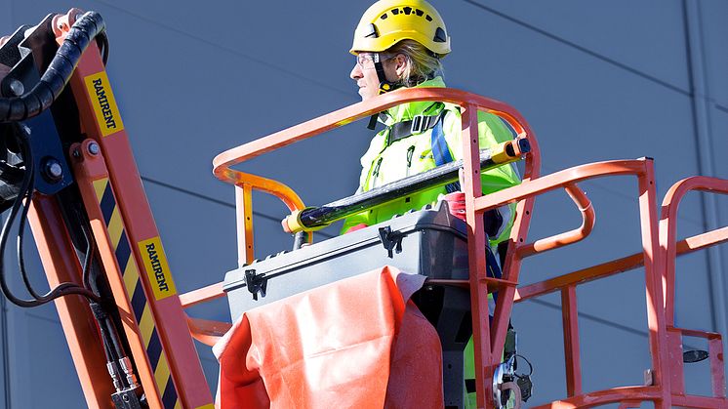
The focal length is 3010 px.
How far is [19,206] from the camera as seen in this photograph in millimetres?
9070

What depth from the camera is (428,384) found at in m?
10.4

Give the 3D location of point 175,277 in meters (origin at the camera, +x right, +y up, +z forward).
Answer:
(-1.08, -0.42, 17.27)

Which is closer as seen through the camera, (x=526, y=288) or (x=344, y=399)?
(x=344, y=399)

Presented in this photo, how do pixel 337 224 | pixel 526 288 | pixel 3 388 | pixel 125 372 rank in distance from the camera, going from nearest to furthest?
1. pixel 125 372
2. pixel 526 288
3. pixel 3 388
4. pixel 337 224

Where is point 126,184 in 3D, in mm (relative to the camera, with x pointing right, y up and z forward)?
(-768, 63, 9727)

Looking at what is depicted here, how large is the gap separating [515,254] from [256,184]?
2076 mm

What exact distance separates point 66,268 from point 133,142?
7.49 meters

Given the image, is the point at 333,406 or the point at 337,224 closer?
the point at 333,406

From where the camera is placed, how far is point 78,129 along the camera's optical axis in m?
9.75

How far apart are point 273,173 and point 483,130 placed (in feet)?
22.7

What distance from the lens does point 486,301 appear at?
35.6 ft

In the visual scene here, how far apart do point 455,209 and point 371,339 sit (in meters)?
1.01

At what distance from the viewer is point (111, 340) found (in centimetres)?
970

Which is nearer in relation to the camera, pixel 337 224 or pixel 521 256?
pixel 521 256

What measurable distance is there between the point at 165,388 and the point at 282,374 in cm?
134

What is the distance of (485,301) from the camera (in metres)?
10.9

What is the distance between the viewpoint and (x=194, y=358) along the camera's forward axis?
9.73 meters

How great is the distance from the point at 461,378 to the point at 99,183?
6.49ft

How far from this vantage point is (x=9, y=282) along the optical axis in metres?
15.6

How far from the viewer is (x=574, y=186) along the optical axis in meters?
11.0

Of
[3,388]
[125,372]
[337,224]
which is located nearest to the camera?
[125,372]

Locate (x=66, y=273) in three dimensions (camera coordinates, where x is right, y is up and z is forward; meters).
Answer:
(-0.97, -0.23, 9.79)
